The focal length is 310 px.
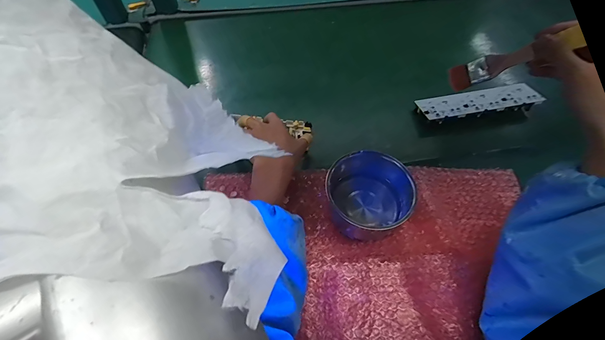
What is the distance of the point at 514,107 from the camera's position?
59.5cm

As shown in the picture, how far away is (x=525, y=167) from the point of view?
0.53 metres

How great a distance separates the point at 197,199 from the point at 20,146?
0.313 ft

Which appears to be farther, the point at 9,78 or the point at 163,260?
the point at 9,78

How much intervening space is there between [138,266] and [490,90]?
688 millimetres

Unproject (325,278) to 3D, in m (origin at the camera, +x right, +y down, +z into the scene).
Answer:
(0.031, 0.146, 0.412)

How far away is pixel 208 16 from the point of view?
77.6cm

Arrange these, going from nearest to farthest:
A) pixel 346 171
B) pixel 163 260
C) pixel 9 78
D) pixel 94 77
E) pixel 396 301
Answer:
pixel 163 260 < pixel 9 78 < pixel 94 77 < pixel 396 301 < pixel 346 171

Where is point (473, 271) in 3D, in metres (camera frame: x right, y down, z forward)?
(0.224, 0.133, 0.402)

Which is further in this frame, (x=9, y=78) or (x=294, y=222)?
(x=294, y=222)

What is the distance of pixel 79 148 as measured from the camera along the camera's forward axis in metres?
0.17

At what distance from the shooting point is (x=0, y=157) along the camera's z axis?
15.7 cm

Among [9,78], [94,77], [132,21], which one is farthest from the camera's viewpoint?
[132,21]

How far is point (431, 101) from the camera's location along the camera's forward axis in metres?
0.60

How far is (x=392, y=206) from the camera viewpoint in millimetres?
471

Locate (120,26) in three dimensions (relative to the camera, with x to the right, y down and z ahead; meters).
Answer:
(-0.441, -0.348, 0.746)

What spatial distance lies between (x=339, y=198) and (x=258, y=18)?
1.809 feet

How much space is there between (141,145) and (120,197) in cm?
3.9

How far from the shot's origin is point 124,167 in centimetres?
16.4

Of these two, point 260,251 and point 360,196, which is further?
point 360,196

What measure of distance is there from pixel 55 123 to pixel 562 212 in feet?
1.45

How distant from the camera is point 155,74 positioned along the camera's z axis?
0.754 ft

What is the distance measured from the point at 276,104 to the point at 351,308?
0.47m
